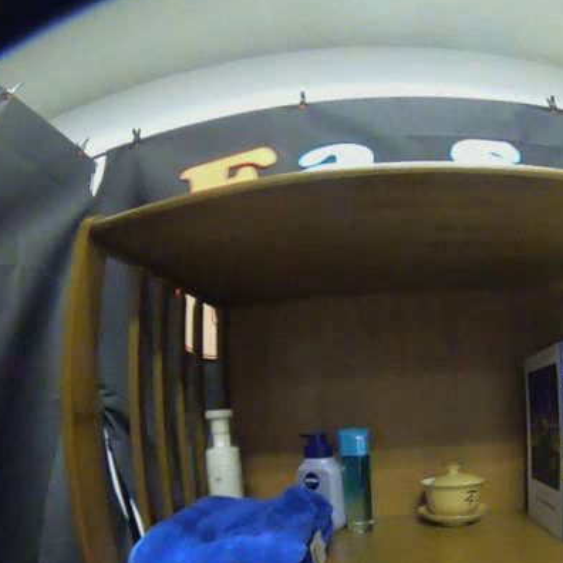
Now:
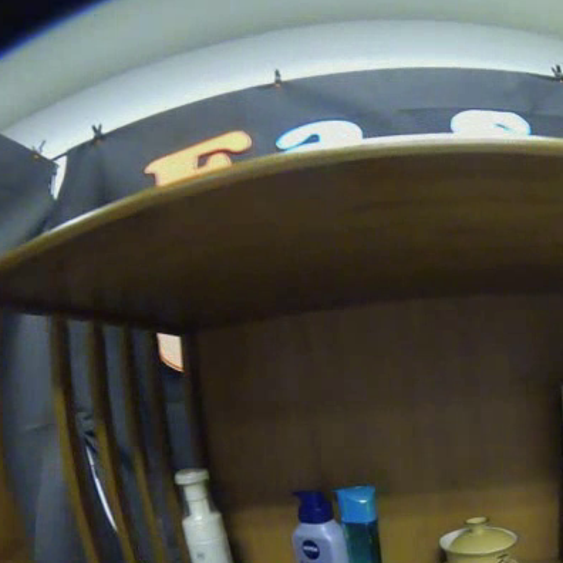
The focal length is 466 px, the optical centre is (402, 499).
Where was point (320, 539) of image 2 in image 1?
[321, 471]
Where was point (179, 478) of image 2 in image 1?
[209, 413]
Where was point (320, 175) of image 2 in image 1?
[338, 186]
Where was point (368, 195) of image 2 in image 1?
[380, 201]
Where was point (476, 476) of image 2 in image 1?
[454, 435]
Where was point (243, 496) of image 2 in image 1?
[259, 445]
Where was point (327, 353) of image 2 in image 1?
[336, 331]
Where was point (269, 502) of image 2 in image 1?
[280, 450]
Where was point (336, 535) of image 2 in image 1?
[334, 468]
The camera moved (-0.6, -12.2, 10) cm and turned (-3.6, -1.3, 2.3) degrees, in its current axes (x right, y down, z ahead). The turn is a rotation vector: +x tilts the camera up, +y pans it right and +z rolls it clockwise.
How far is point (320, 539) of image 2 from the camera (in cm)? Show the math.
In image 1: (321, 471)
Lens distortion: too large to triangulate
Depth ≈ 49.8 cm
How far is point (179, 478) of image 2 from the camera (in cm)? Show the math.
In image 1: (209, 413)
Lens distortion: too large to triangulate
Depth ≈ 45.3 cm
